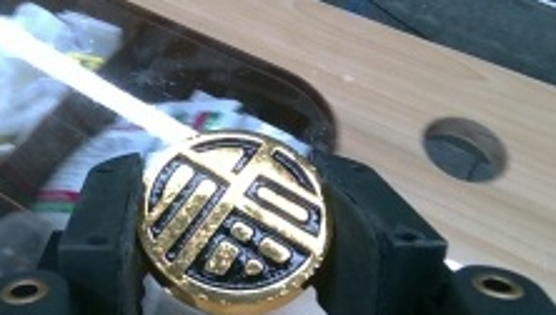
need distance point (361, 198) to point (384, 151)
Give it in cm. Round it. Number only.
26
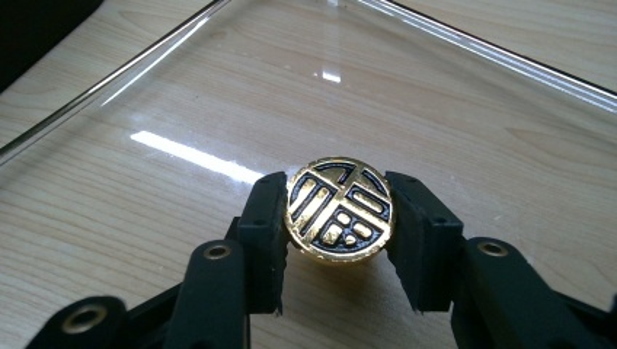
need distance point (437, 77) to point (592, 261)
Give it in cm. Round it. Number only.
10
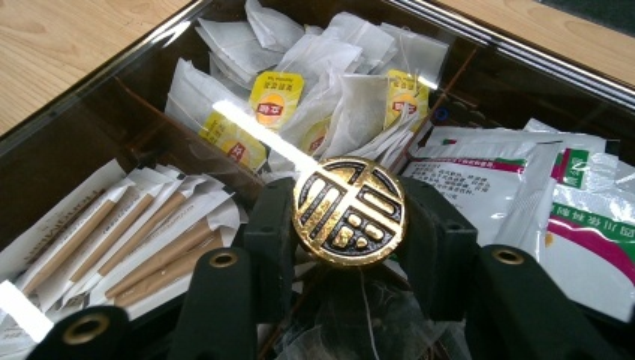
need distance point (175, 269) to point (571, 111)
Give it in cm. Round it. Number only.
19
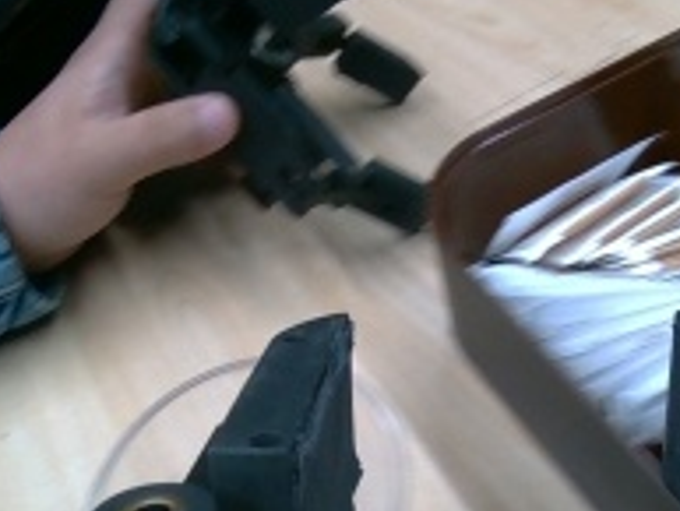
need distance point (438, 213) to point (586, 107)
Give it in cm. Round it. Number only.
8
